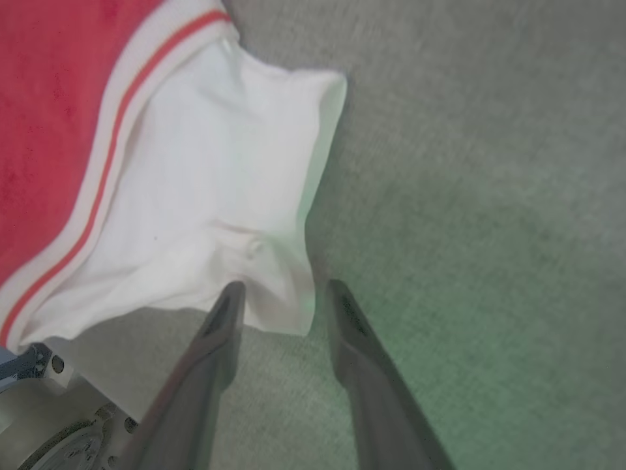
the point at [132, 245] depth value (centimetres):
11.2
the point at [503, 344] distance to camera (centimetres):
11.2
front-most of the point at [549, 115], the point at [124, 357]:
point at [549, 115]
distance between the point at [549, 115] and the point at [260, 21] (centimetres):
9.9
